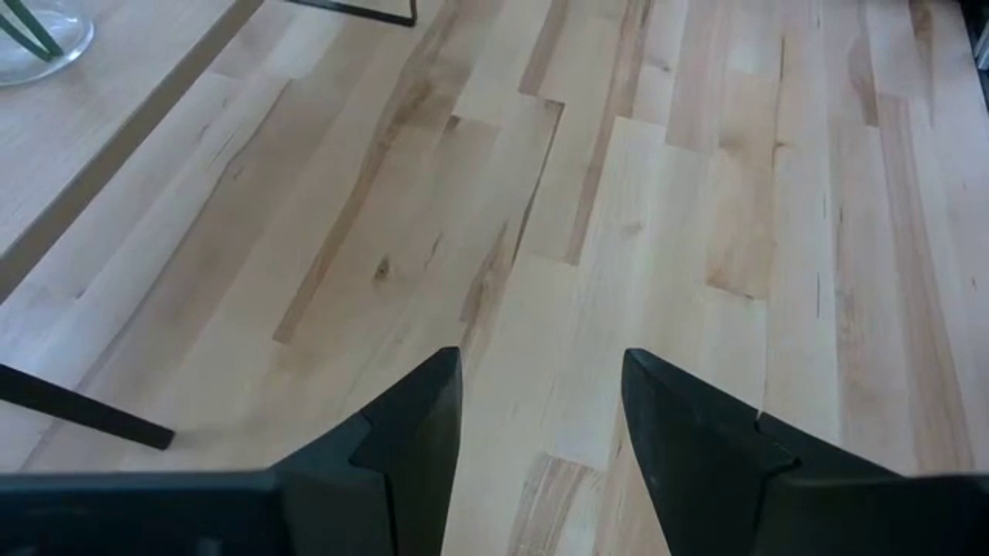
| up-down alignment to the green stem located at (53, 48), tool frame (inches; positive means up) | +3.1 |
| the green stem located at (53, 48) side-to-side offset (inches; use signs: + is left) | +8.0 |
